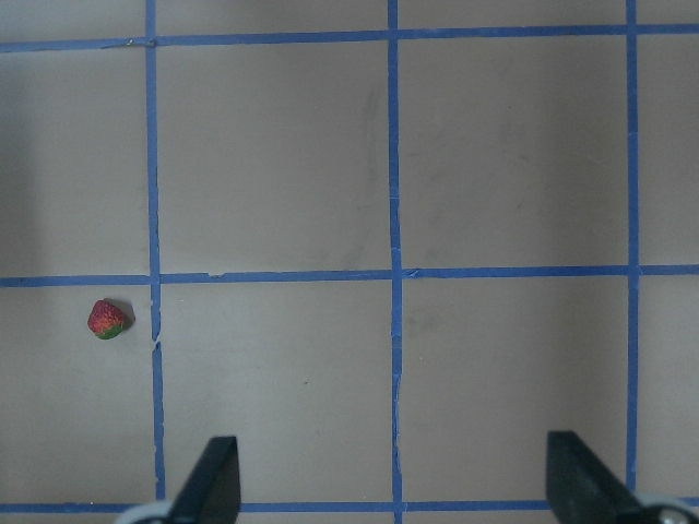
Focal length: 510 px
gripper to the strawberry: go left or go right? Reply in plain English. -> Pretty sure it's left.
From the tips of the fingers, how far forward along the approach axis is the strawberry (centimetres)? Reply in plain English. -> 32.2 cm in the pointing direction.
